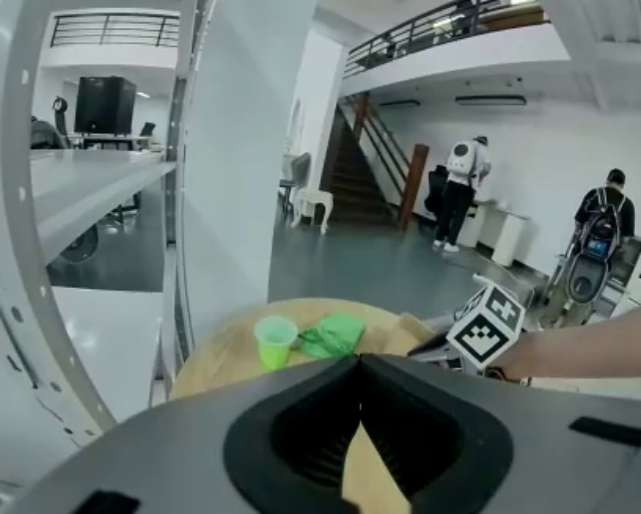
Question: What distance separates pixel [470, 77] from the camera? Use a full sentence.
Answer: In this image, the depth of pixel [470, 77] is roughly 249.4 centimetres.

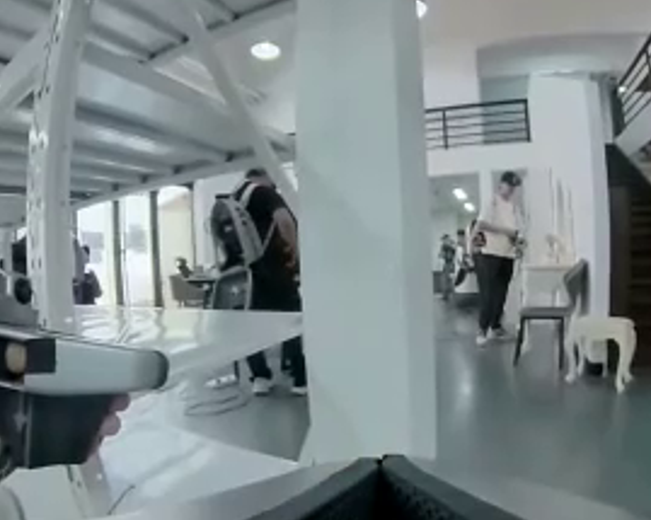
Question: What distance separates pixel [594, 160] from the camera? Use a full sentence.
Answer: In this image, the depth of pixel [594, 160] is roughly 194.4 centimetres.

